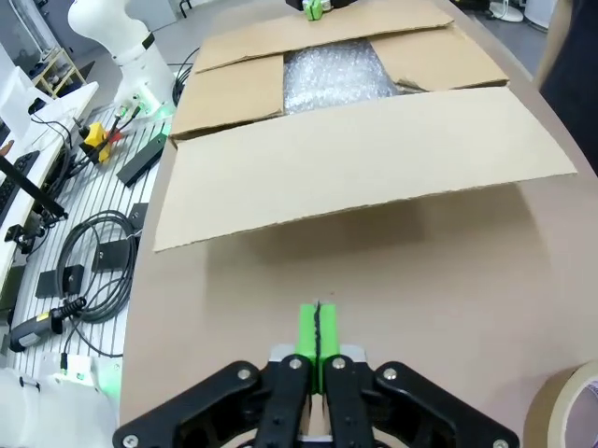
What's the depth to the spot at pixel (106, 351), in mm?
488
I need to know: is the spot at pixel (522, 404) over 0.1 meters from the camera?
Yep.
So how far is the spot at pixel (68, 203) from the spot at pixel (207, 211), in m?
0.699
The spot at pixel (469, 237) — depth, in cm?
30.6
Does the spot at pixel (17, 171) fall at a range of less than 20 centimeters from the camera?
Nope.
